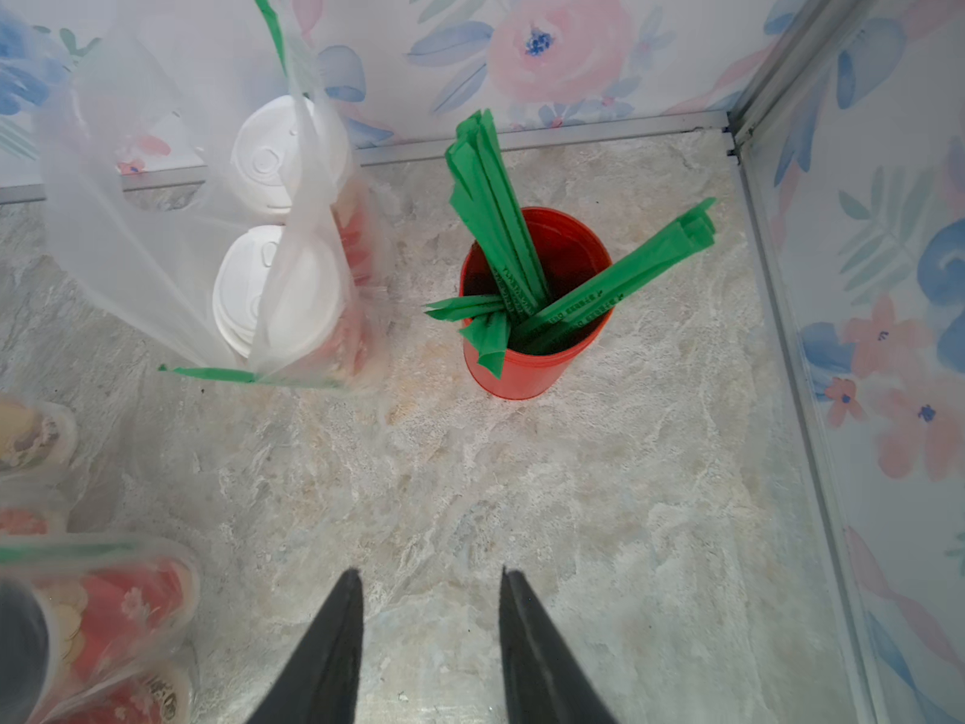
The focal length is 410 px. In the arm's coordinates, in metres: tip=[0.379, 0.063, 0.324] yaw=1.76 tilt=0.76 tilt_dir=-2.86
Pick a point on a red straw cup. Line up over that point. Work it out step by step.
Red straw cup: pixel (570, 250)
Going straight down, the gripper lands at: (467, 517)
Gap right in the image ≈ 0.083 m
Gap up in the image ≈ 0.191 m
Image right, in the arm's axes = (cos(yaw), sin(yaw)) = (cos(1.76), sin(1.76)) = (-0.188, 0.982)
Image up, in the arm's axes = (-sin(yaw), cos(yaw)) = (-0.982, -0.188)
Move = gap right × image right + gap up × image up = 0.083 × (-0.188, 0.982) + 0.191 × (-0.982, -0.188) = (-0.203, 0.046) m
Target = tip + move = (0.379, 0.063) + (-0.203, 0.046) = (0.176, 0.109) m
Distance to move = √((-0.203)² + 0.046²) = 0.208 m
Lined up to begin with (within 0.02 m)? 0.208 ≥ 0.02, so no
